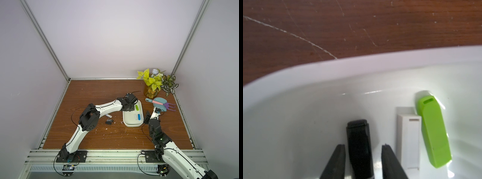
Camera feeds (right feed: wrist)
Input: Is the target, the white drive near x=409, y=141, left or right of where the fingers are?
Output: Right
